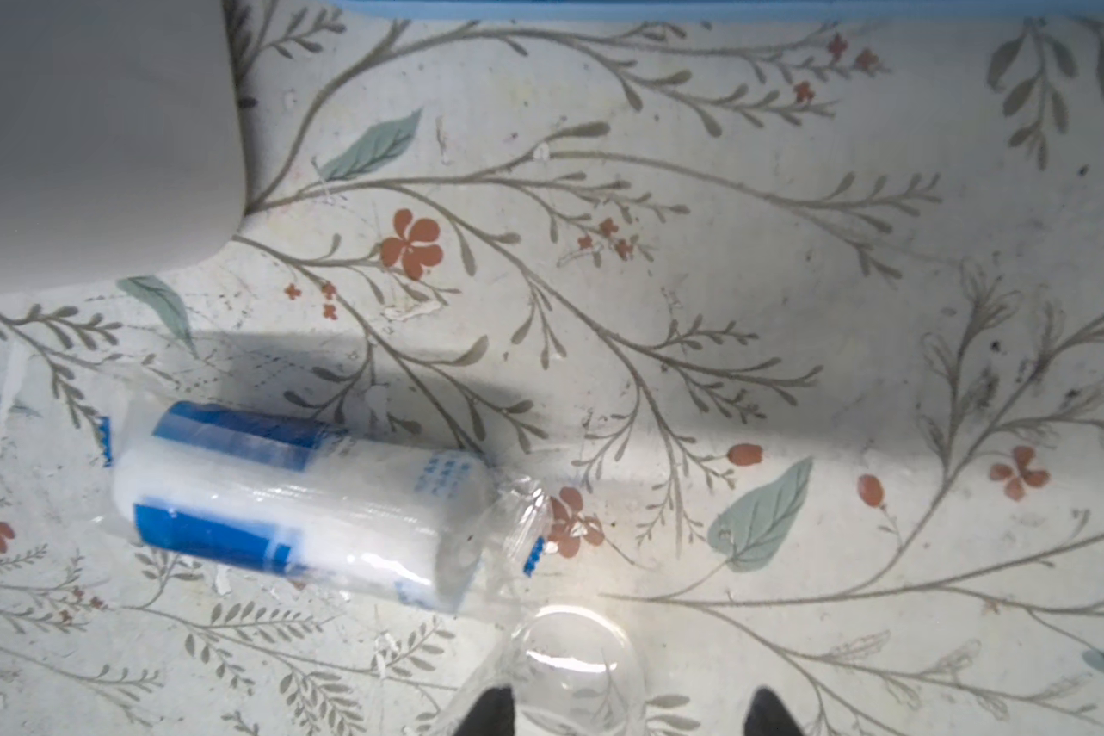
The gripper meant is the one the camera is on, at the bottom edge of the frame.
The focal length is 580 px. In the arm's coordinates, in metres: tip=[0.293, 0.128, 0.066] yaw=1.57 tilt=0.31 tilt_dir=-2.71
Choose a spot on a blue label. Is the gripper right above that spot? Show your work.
Blue label: pixel (272, 441)
Where the gripper would land: (652, 555)
Gap right in the image ≈ -0.082 m
Gap up in the image ≈ 0.034 m
Image right, in the arm's axes = (cos(yaw), sin(yaw)) = (cos(1.57), sin(1.57)) = (0.001, 1.000)
Image up, in the arm's axes = (-sin(yaw), cos(yaw)) = (-1.000, 0.001)
Move = gap right × image right + gap up × image up = -0.082 × (0.001, 1.000) + 0.034 × (-1.000, 0.001) = (-0.034, -0.082) m
New position = tip + move = (0.293, 0.128) + (-0.034, -0.082) = (0.259, 0.046) m
Distance to move = √((-0.034)² + (-0.082)²) = 0.089 m
Lined up (within 0.02 m)? 0.089 ≥ 0.02, so no
